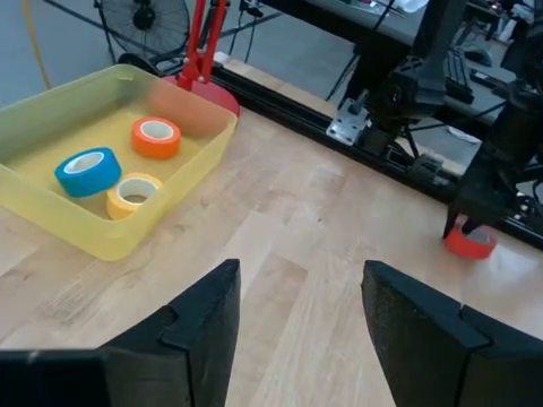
Along where the gripper points, the separation between its tips and the blue tape roll @ (87,173) is 10.3 in.
Only counting the approach direction, the orange roll @ (155,131) is forward of the fingertip plane by 15.6 in.
The forward offset of the yellow roll @ (138,185) from the gripper's fingertips along the gripper's axis is 11.6 in.
The side offset from the fingertips to the yellow roll @ (138,185) works out to 6.0 in left.
